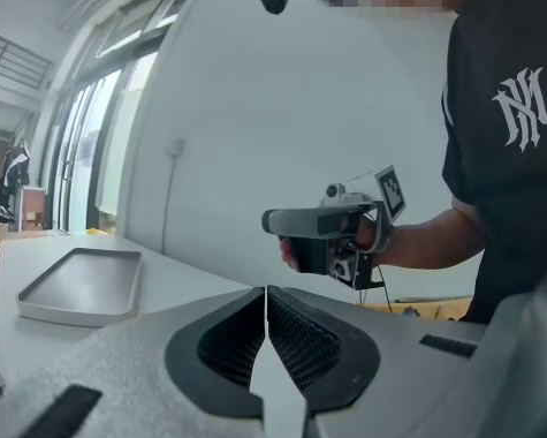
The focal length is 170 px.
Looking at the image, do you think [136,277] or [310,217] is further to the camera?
[136,277]

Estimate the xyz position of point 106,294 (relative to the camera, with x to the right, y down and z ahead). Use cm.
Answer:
(-41.5, 20.5, 31.6)

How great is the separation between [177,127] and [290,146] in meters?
0.455

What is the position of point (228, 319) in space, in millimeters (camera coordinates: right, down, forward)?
(-20, 47, 73)

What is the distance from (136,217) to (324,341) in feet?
2.738

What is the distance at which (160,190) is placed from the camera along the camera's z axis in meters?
0.609

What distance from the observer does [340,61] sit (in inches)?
19.45

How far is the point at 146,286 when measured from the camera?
1.380ft

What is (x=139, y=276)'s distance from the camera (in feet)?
1.469

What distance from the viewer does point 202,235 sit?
61.3 cm

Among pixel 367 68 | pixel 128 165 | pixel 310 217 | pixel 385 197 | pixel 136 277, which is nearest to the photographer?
pixel 310 217

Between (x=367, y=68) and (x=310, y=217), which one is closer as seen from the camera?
(x=310, y=217)

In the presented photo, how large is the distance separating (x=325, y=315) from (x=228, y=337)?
4.6 centimetres

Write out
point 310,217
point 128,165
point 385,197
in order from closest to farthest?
point 310,217
point 385,197
point 128,165

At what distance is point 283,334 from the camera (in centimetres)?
9.1

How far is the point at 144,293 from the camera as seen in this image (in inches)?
15.43

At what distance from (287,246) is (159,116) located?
76.6cm

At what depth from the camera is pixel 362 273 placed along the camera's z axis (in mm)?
208

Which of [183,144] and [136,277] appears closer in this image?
[136,277]

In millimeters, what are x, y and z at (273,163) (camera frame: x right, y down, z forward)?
(2, -188, 564)

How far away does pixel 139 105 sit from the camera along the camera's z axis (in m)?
0.550

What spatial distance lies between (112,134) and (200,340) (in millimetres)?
1246

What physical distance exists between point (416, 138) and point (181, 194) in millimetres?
920
